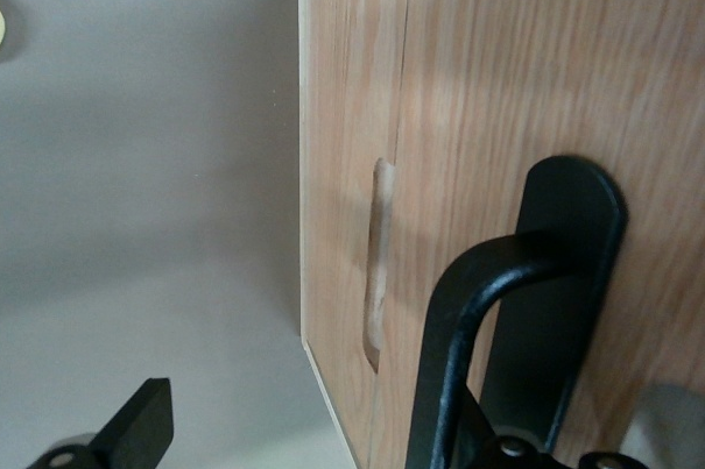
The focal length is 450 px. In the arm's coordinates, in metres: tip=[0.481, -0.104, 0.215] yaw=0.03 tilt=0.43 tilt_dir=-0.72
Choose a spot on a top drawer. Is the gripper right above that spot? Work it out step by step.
Top drawer: at (542, 71)
Going straight down, the gripper lands at: (230, 171)
Offset right in the image ≈ 0.059 m
Offset up in the image ≈ 0.101 m
Image right, in the arm's axes = (cos(yaw), sin(yaw)) = (cos(0.03), sin(0.03)) = (1.000, 0.030)
Image up, in the arm's axes = (-sin(yaw), cos(yaw)) = (-0.030, 1.000)
Move = offset right × image right + offset up × image up = 0.059 × (1.000, 0.030) + 0.101 × (-0.030, 1.000) = (0.056, 0.103) m
Goal = tip + move = (0.481, -0.104) + (0.056, 0.103) = (0.537, -0.001) m
Distance to move = √(0.056² + 0.103²) = 0.117 m
Lined up (within 0.02 m)? 0.117 ≥ 0.02, so no
